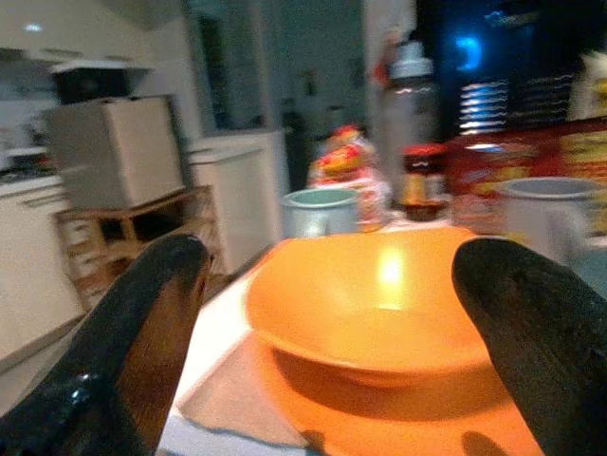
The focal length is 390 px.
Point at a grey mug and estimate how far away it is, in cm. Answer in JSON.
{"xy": [545, 215], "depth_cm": 33.7}
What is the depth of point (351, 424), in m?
0.199
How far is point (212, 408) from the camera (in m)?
0.233
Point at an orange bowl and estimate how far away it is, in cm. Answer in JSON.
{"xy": [376, 299], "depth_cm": 30.3}
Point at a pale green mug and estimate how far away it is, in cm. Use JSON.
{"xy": [321, 210], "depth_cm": 39.3}
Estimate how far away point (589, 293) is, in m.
0.067
